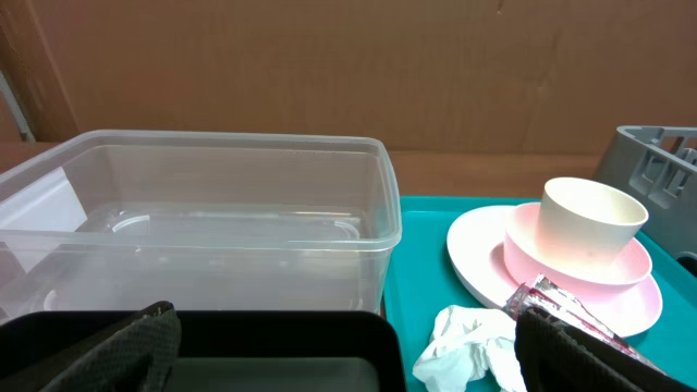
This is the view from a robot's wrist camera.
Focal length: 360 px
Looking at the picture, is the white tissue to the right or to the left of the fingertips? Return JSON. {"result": "right"}
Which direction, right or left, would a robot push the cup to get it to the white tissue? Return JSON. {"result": "left"}
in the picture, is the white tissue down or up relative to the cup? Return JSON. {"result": "down"}
